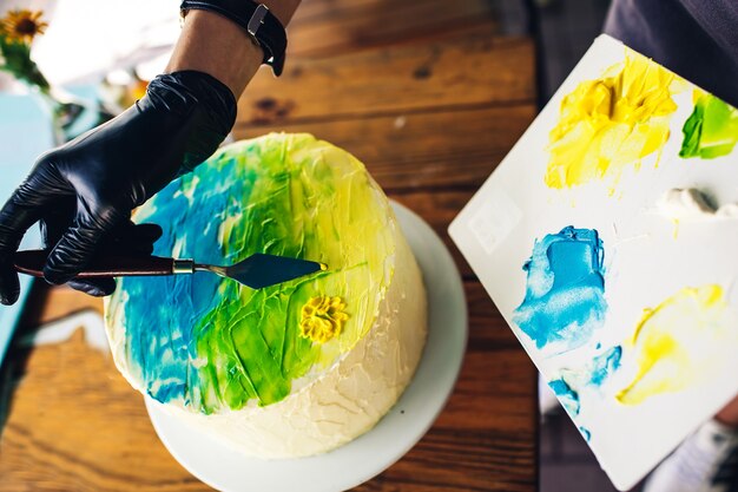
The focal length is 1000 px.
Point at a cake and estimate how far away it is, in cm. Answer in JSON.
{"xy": [287, 327], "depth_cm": 62.7}
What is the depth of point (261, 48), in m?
0.664
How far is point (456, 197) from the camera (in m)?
0.781
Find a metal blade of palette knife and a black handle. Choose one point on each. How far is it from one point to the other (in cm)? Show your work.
Metal blade of palette knife: at (271, 270), depth ≈ 62.5 cm
Black handle: at (99, 266), depth ≈ 61.6 cm
Difference in the image plane ≈ 10.5 cm
Depth difference = 62.5 − 61.6 = 0.9 cm
Distance = √(difference in the image plane² + depth difference²) = √(10.5² + 0.9²) = 10.5 cm
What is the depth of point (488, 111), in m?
0.808
